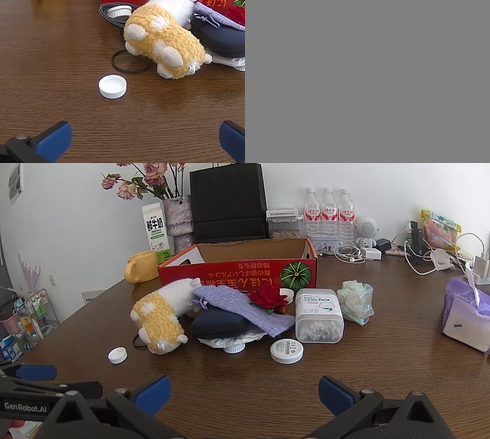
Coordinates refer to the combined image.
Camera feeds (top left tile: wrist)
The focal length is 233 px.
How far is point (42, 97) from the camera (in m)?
0.239
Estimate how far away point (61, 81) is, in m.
0.263
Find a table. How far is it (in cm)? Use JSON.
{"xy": [7, 45], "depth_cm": 32.4}
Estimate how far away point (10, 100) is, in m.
0.232
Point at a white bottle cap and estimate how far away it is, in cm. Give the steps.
Pixel: (112, 87)
Endpoints: (98, 87), (127, 87)
Span in pixels = 127 - 98 = 29 px
Real span ≈ 3.1 cm
Depth = focal length * real span / span in pixels = 233 * 3.1 / 29 = 24.9 cm
